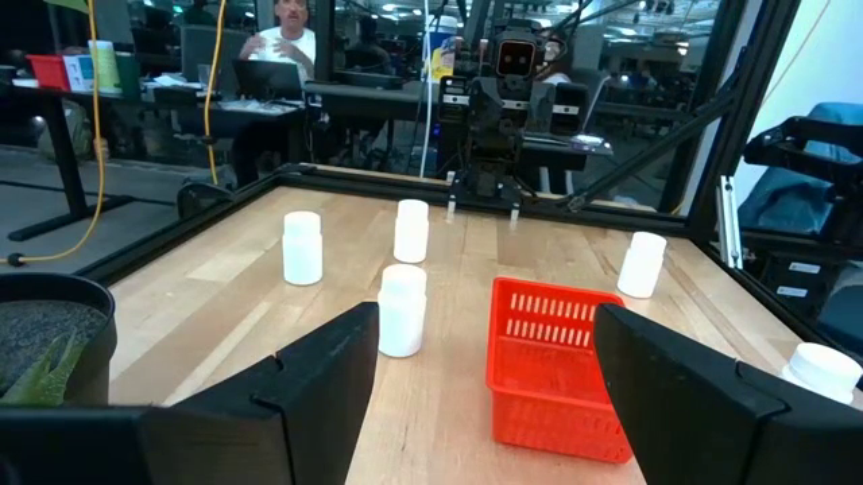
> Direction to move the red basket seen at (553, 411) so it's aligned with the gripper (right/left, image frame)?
left
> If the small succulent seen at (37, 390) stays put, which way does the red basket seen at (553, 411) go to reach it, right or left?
left
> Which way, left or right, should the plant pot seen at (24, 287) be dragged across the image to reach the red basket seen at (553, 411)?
right
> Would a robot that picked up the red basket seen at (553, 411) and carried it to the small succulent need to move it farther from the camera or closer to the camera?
closer
